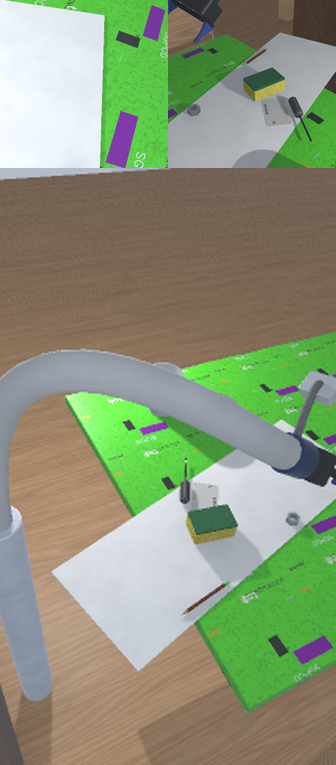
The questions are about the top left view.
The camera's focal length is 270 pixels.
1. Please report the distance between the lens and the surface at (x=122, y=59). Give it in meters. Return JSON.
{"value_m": 0.402}
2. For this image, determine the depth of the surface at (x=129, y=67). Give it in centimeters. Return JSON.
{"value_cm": 39.7}
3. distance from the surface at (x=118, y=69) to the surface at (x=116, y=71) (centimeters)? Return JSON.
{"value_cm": 0.5}
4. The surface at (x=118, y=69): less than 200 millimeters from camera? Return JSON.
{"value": false}
